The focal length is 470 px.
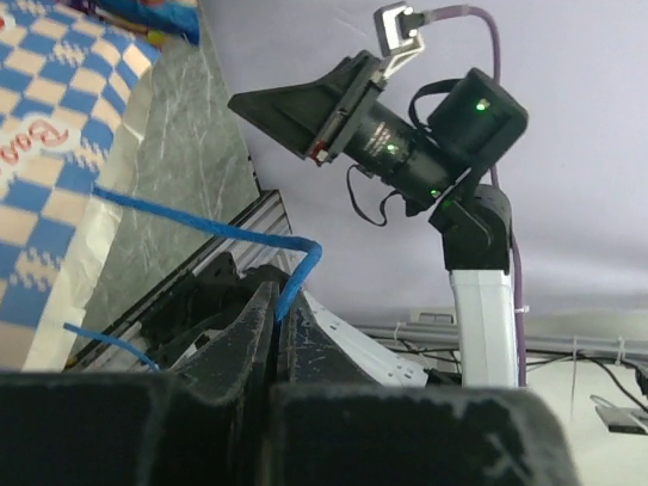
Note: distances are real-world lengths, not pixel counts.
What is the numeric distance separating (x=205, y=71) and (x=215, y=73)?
2.4cm

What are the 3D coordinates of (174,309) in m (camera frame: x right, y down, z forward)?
(-0.195, 0.087, 0.603)

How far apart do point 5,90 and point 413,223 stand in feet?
2.279

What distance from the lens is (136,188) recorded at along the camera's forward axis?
563 millimetres

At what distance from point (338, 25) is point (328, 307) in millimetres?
545

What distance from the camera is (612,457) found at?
0.921m

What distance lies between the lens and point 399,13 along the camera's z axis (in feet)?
1.298

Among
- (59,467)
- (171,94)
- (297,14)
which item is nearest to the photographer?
(59,467)

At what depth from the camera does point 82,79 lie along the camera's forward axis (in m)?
0.203

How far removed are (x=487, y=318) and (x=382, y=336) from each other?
446 mm

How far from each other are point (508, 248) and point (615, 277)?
1.512 ft

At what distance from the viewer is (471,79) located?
15.14 inches

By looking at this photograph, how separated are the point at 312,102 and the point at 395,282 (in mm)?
563

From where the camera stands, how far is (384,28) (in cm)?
39.4

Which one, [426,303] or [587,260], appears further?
[426,303]

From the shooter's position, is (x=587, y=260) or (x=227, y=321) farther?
(x=587, y=260)

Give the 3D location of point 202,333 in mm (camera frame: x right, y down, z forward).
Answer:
(-155, 115, 589)

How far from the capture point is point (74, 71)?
0.204 metres

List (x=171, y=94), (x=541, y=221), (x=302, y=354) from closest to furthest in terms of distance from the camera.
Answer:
(x=302, y=354), (x=171, y=94), (x=541, y=221)

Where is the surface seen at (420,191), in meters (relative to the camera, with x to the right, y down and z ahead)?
(0.087, -0.046, 0.426)

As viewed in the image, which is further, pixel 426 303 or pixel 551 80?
pixel 426 303

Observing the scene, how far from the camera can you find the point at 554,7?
58.2 cm

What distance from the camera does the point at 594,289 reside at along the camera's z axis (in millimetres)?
795
